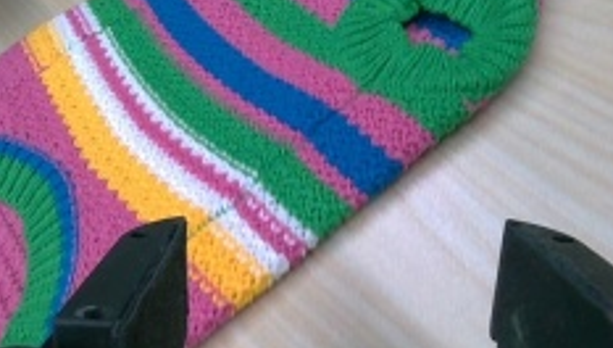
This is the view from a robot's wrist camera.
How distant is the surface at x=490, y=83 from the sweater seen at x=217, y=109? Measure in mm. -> 89 millimeters
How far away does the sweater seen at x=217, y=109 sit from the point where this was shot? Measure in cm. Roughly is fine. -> 20 centimeters
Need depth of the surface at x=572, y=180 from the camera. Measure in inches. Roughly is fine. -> 7 inches
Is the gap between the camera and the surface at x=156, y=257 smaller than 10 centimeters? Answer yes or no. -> yes
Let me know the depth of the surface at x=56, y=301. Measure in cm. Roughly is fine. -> 17 centimeters
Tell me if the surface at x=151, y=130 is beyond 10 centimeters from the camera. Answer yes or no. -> yes
